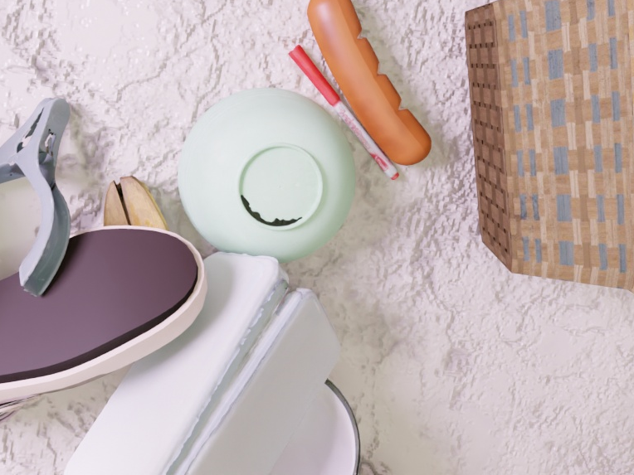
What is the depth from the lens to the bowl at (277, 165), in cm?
60.8
